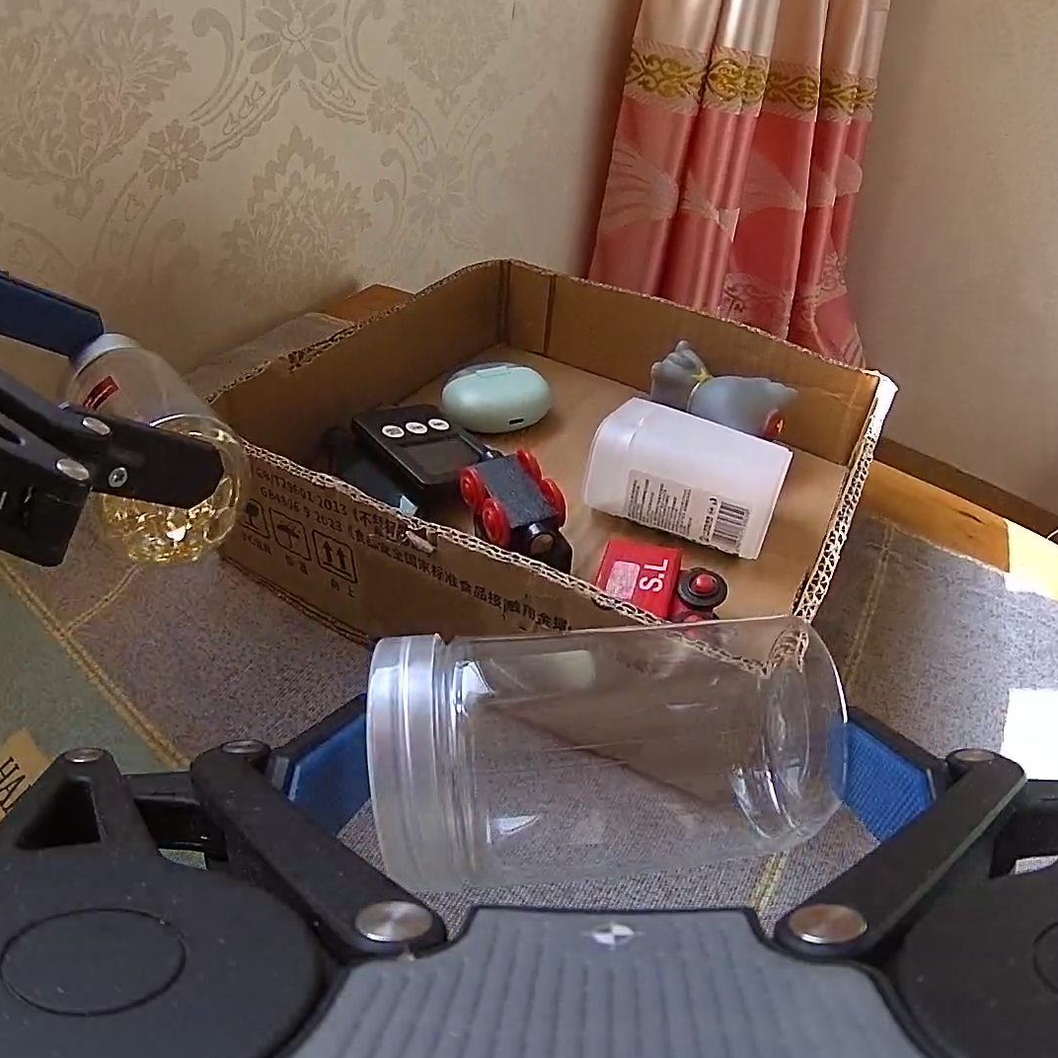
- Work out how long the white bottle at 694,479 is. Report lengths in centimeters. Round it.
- I'd say 8 cm.
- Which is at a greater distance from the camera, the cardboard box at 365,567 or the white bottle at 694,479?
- I think the white bottle.
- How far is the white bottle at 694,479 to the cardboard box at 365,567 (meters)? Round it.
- Around 0.14 m, point to point.
